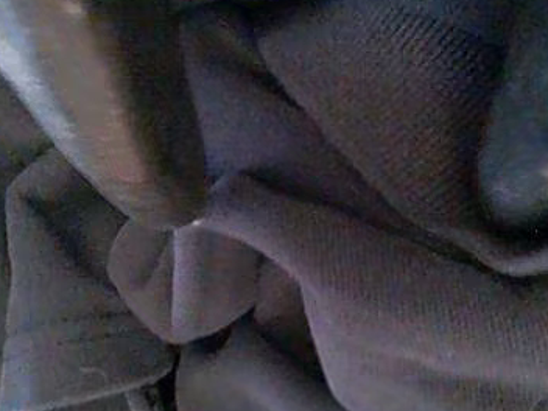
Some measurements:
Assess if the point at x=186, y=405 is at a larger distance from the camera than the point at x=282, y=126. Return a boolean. True
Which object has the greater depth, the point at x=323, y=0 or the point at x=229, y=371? The point at x=229, y=371.
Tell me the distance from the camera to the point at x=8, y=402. 13.8 centimetres.
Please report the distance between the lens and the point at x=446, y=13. 8.8 centimetres.
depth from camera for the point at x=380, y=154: 9.5 centimetres.
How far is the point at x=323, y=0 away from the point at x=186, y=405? 9.6 centimetres.
